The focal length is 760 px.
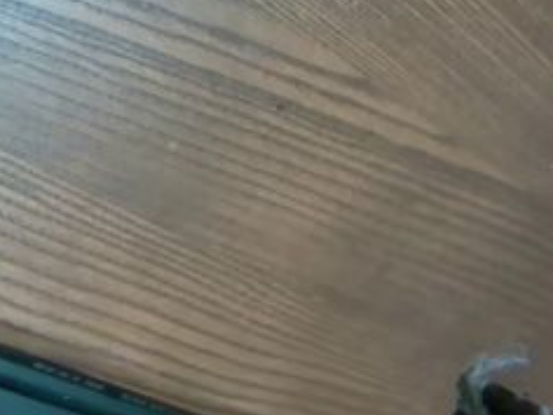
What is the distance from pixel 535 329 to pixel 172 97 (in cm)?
32.2

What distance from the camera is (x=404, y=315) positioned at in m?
0.494

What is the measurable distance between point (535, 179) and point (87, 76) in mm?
310

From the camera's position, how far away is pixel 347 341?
18.66 inches

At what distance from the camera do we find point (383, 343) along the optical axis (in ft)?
1.609

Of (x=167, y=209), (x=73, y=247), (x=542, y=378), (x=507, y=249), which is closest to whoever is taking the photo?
(x=73, y=247)

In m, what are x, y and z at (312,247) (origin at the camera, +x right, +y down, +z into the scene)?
(0.018, 0.021, 0.440)

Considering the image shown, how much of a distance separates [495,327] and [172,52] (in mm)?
300

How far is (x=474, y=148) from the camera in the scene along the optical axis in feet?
1.610

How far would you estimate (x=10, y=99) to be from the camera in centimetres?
32.1

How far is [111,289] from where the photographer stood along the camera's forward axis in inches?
14.77

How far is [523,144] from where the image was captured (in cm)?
51.3

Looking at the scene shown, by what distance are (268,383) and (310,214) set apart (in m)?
0.099

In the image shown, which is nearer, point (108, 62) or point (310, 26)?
point (108, 62)

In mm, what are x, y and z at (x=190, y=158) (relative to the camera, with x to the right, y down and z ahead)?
(-43, -24, 381)

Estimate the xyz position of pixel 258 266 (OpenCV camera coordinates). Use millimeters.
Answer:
(-11, 31, 423)

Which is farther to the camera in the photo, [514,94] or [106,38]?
[514,94]

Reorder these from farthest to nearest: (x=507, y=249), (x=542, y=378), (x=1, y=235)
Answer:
(x=542, y=378) → (x=507, y=249) → (x=1, y=235)

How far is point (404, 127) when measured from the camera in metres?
0.455

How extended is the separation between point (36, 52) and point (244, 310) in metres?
0.183

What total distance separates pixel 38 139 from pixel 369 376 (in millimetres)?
259

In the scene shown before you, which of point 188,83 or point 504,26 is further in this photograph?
point 504,26

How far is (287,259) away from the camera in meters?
0.432
